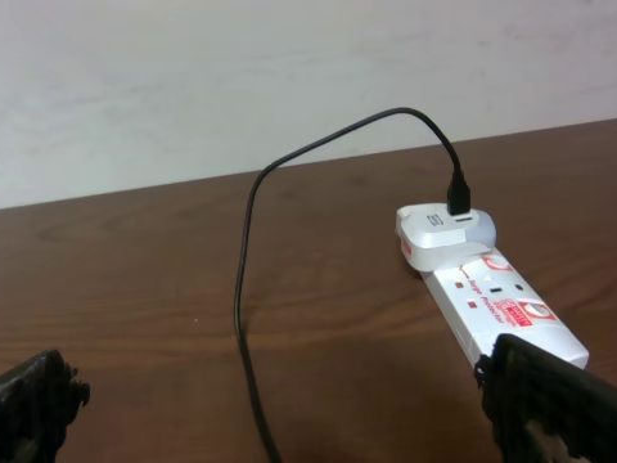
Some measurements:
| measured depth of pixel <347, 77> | 22.0 inches |
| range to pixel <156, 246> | 18.3 inches |
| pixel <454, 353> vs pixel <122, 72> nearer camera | Pixel <454, 353> |
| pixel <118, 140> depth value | 22.3 inches |
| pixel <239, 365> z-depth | 12.2 inches |
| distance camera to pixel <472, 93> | 23.3 inches |
